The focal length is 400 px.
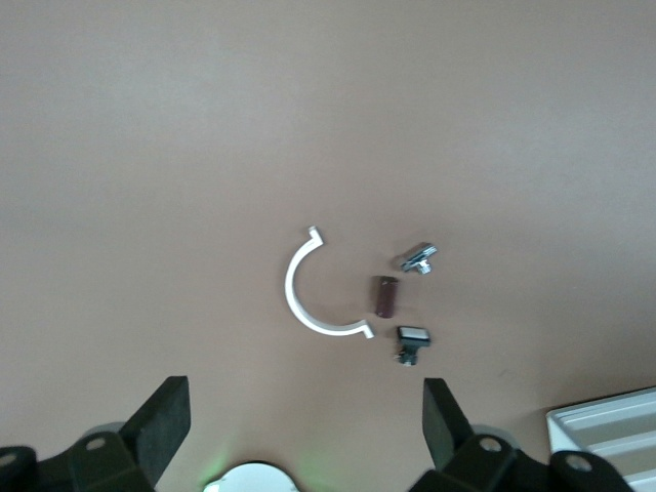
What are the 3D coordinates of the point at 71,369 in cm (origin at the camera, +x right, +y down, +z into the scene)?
(-44.0, 20.2, 66.6)

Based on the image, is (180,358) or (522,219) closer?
(522,219)

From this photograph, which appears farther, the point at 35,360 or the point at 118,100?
the point at 35,360

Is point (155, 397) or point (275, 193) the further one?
point (275, 193)

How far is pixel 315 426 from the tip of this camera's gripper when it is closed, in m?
0.591

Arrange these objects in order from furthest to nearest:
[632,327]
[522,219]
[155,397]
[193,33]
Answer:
1. [632,327]
2. [522,219]
3. [193,33]
4. [155,397]

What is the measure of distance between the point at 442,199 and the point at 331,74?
24.5 cm

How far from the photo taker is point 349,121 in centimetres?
57.6

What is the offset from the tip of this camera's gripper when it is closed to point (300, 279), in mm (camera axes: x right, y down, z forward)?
(-38, -16, 469)

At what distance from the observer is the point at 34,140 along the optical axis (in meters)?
0.577

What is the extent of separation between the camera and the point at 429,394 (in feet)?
0.455

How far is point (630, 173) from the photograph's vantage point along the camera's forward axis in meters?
0.599

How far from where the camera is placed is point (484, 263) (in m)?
0.630

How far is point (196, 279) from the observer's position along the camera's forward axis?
2.070 ft

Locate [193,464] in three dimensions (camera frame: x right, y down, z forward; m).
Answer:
(-0.251, 0.390, 0.716)

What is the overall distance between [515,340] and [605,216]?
242 mm

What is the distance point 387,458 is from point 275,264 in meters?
0.413

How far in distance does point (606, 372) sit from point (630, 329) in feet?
0.280

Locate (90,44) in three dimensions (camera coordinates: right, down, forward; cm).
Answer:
(-33.4, -28.6, 54.7)

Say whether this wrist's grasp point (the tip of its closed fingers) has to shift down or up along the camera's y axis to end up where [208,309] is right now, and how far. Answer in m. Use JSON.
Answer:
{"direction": "down", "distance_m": 0.033}

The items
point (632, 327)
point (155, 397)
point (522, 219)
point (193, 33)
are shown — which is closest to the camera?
point (155, 397)

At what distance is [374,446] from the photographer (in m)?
0.711

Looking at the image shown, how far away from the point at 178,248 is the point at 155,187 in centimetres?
9.9

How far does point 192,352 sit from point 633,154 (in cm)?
75.9

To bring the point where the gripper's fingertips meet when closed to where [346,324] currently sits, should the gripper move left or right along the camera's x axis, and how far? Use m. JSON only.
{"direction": "right", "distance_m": 0.036}

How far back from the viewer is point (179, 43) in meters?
0.548

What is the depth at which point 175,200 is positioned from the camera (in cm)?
60.0
